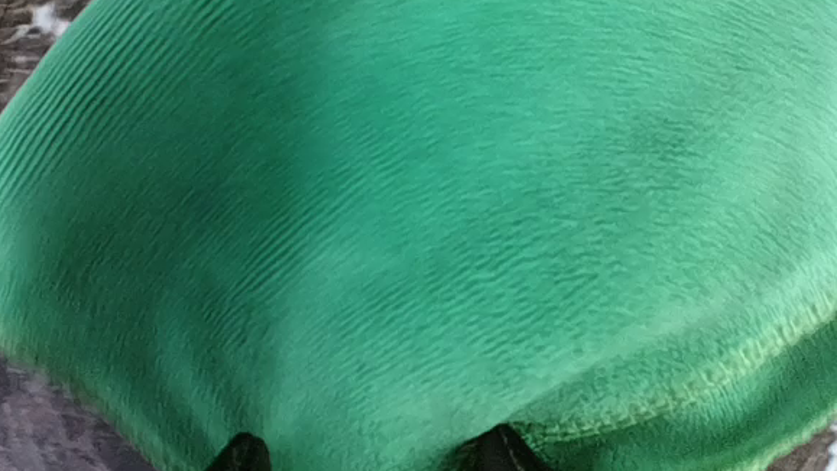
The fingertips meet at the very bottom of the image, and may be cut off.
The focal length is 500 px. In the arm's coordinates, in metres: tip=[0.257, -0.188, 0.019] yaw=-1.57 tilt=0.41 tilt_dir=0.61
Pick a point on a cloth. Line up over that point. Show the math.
Cloth: pixel (434, 142)
Spot straight below the gripper: (379, 440)
Offset right in the picture ~ 0.010 m
Offset up in the picture ~ 0.063 m
Picture right, in the arm's axes = (cos(yaw), sin(yaw)) = (cos(-1.57), sin(-1.57)) = (0.001, -1.000)
Picture up, in the arm's axes = (-sin(yaw), cos(yaw)) = (1.000, 0.001)
Move = offset right * picture right + offset up * picture up = 0.010 * (0.001, -1.000) + 0.063 * (1.000, 0.001) = (0.063, -0.010) m
Target = tip + move = (0.257, -0.188) + (0.063, -0.010) = (0.320, -0.198) m
Length of the move = sqrt(0.063**2 + (-0.010)**2) = 0.064 m
Lined up to begin with (within 0.02 m)? 0.064 >= 0.02, so no
